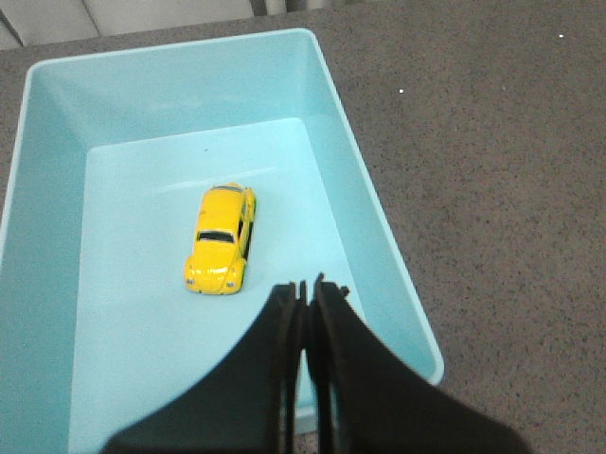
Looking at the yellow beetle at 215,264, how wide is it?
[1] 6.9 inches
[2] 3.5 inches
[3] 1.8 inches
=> 3
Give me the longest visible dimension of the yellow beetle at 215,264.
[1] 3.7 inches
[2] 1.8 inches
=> 1
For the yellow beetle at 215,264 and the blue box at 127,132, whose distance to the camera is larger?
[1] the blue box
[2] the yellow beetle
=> 1
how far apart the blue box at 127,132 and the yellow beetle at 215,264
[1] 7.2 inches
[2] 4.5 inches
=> 1
